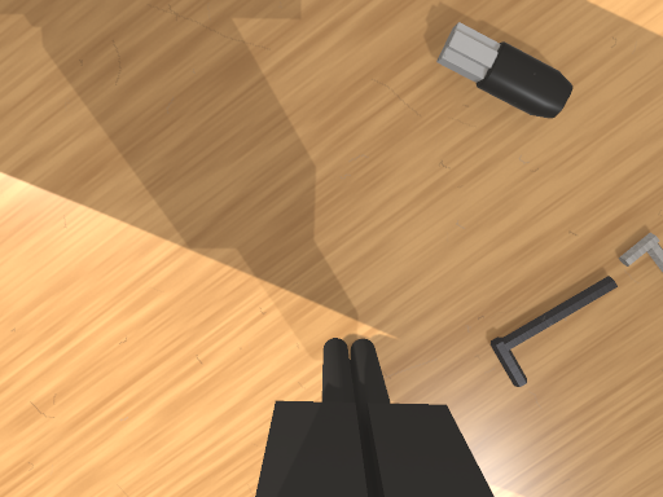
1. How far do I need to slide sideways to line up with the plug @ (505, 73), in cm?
Around 4.8 centimetres right.
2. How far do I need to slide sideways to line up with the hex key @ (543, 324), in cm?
Around 6.9 centimetres right.
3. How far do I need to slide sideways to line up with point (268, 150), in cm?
Around 2.7 centimetres left.
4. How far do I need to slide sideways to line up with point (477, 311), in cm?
Around 4.7 centimetres right.
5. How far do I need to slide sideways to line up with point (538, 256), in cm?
Around 6.7 centimetres right.
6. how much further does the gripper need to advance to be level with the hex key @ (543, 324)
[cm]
Approximately 0.6 centimetres.
